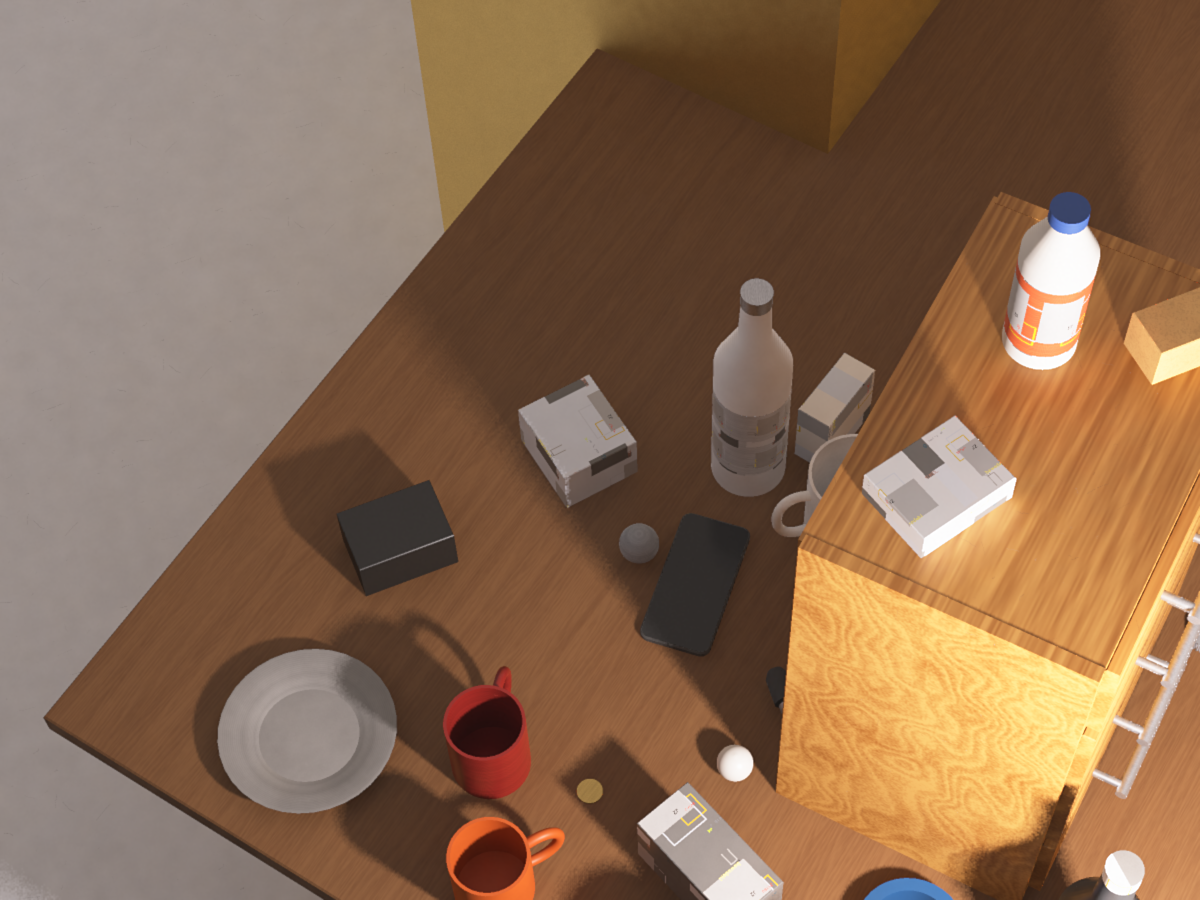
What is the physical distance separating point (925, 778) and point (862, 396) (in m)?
0.48

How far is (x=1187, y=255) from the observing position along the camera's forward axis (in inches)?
95.35

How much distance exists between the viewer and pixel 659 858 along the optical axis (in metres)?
2.03

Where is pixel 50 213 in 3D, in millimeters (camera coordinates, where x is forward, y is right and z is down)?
(3374, -825, -355)

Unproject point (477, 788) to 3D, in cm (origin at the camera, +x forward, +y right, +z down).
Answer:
(209.5, -11.4, 31.6)

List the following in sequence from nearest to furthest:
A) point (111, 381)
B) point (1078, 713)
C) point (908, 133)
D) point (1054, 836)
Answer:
point (1078, 713) < point (1054, 836) < point (908, 133) < point (111, 381)

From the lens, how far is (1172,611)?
219.6cm

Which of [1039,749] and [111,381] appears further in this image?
[111,381]

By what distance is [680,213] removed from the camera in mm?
2472

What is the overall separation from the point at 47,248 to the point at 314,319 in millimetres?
430

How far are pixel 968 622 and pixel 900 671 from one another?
129 millimetres

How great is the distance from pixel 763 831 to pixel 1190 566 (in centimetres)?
51.2

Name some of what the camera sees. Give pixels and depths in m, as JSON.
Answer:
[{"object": "ball", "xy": [639, 543], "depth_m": 2.211}, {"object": "mug", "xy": [488, 739], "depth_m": 2.141}]

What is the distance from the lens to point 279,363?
3.22 meters

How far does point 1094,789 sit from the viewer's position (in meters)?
2.10

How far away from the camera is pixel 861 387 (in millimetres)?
2245

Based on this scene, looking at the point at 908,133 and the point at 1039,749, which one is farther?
the point at 908,133

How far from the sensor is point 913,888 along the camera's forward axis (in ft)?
6.66
